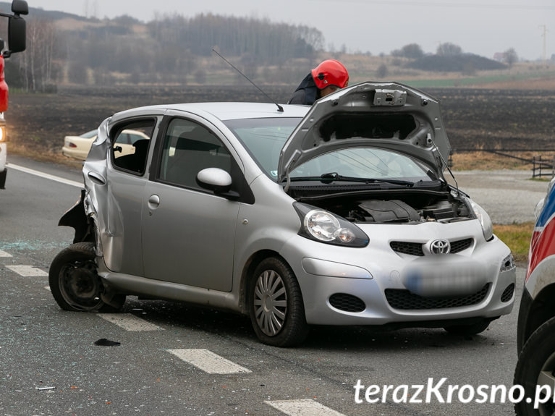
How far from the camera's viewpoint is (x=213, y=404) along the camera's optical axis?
1041cm

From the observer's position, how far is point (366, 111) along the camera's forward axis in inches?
546

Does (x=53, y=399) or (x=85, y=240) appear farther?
(x=85, y=240)

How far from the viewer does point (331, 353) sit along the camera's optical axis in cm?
1301

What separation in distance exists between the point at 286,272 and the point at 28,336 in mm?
2020

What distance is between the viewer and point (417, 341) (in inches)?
550

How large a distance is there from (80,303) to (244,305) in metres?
2.51

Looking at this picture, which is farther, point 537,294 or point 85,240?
point 85,240

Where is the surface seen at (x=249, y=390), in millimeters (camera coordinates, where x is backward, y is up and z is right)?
(-11012, -1001, -155)

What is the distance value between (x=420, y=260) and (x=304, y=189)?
1064 mm

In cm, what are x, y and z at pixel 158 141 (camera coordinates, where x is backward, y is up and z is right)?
(-1520, 50, -90)

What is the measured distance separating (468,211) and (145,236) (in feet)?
8.26

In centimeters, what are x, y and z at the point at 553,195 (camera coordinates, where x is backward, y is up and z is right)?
(-828, 5, 114)

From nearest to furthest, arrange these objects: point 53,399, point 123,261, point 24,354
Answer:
1. point 53,399
2. point 24,354
3. point 123,261

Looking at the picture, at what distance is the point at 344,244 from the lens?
12832 mm

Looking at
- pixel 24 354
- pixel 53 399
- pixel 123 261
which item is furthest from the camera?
pixel 123 261

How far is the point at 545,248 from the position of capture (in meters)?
8.22

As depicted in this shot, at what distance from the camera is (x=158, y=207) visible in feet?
48.4

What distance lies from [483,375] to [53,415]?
3055 millimetres

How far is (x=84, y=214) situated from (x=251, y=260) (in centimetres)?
302

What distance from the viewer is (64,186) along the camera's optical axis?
3657 centimetres

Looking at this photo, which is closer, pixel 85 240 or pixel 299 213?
pixel 299 213

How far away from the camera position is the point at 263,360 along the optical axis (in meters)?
12.5
